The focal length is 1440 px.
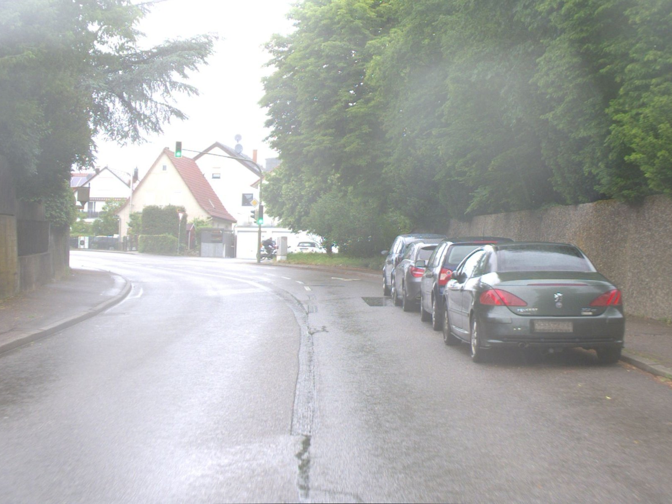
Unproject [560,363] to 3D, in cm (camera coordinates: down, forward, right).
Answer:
(130, 1695, 264)

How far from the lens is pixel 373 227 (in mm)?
74948

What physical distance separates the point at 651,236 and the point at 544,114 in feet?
21.2

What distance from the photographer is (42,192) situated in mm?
33311

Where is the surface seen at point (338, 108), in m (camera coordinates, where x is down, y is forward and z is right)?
(-6.17, 62.52, 0.12)

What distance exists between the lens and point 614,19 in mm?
24808

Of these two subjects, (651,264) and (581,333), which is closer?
(581,333)

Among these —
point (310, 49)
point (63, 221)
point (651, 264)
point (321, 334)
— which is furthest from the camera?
point (310, 49)

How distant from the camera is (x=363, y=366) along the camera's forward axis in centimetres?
1649

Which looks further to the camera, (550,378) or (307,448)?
(550,378)

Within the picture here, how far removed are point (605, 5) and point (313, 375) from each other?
11931 mm

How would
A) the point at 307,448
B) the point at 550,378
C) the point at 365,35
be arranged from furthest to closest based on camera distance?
1. the point at 365,35
2. the point at 550,378
3. the point at 307,448

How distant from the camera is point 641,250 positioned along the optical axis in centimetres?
2703

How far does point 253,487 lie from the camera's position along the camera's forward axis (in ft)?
28.8

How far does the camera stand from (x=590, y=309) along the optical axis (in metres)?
16.3

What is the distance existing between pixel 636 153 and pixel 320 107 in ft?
124

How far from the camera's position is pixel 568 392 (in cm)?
1395

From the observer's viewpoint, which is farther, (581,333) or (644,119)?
(644,119)

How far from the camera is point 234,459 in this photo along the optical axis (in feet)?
32.2

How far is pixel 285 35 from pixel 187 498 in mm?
59706

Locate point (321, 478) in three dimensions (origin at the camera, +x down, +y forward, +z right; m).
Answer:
(1.42, 9.08, -0.09)

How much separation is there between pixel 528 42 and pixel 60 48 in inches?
530

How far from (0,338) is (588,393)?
871 centimetres
